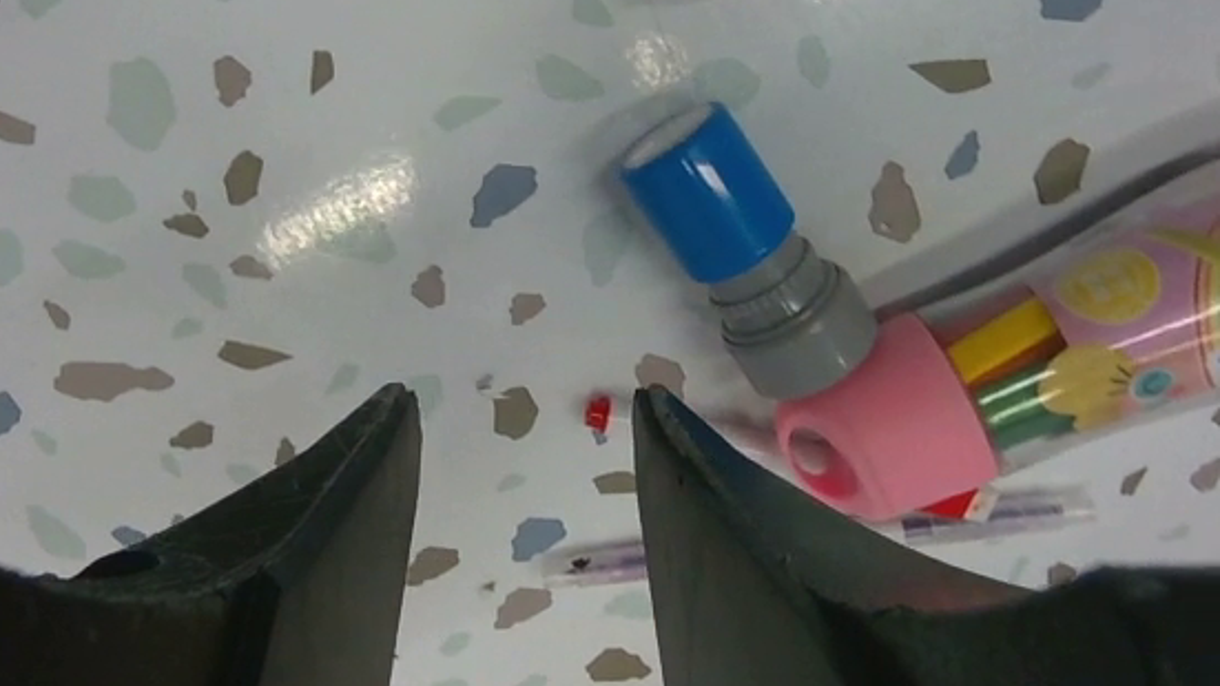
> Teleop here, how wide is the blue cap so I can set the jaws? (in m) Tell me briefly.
roughly 0.026 m
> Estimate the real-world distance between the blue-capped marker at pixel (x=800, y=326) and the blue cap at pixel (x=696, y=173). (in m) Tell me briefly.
About 0.041 m, straight-line.
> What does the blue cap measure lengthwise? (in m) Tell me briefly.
Roughly 0.037 m.
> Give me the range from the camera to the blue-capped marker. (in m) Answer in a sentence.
It's roughly 0.188 m from the lens.
